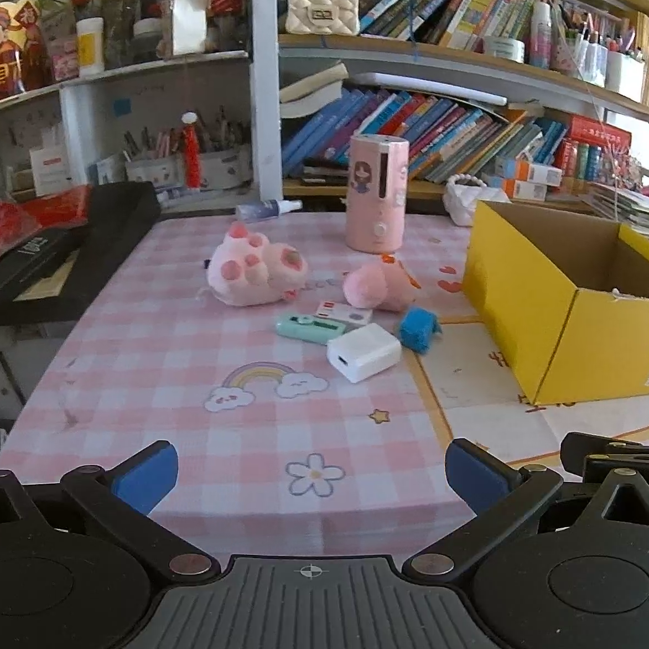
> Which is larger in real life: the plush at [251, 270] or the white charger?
the plush
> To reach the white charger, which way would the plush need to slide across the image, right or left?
right
